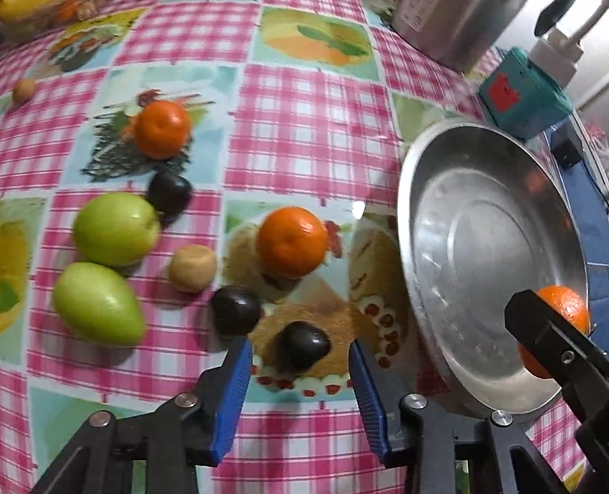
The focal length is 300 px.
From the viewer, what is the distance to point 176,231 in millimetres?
160

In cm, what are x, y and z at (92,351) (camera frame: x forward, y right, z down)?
(12.8, -11.9, 5.7)

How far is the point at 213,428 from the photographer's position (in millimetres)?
65

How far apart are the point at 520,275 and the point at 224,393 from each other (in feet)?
0.818

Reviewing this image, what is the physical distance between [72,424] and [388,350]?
19.8cm

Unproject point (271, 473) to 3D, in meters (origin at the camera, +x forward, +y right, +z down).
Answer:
(0.126, -0.017, 0.123)

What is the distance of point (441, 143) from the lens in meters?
0.193

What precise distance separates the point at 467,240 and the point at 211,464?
21.6 cm

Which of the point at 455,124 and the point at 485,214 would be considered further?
the point at 485,214

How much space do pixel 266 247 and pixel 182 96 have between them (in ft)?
0.471

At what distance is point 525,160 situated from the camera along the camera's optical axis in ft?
0.706

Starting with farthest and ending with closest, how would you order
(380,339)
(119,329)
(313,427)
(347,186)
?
(347,186), (380,339), (313,427), (119,329)

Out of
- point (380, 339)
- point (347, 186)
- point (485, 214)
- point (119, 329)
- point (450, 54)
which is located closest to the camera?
point (119, 329)

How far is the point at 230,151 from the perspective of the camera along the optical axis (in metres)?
0.182

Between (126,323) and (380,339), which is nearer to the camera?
(126,323)

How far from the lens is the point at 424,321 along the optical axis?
0.455ft

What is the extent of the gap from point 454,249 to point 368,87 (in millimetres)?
154

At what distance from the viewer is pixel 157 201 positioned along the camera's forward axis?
145 mm

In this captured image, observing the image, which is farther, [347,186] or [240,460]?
[347,186]

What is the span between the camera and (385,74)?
0.240 m

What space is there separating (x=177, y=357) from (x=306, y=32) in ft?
0.975

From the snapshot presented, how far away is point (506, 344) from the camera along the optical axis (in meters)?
0.184

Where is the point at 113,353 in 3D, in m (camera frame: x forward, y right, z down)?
(0.131, -0.105, 0.057)
